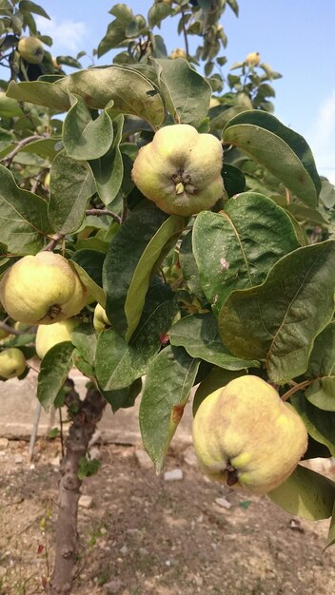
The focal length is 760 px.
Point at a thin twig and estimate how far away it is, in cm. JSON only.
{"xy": [185, 34], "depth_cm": 140.5}
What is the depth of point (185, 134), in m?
0.582
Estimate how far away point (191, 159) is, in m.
0.575
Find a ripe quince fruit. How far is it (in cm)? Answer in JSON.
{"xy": [248, 435], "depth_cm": 52.7}
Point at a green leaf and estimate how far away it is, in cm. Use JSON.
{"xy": [128, 260], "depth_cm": 61.5}
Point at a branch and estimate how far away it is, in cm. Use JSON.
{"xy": [104, 213], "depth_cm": 70.9}
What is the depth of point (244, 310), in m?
0.548
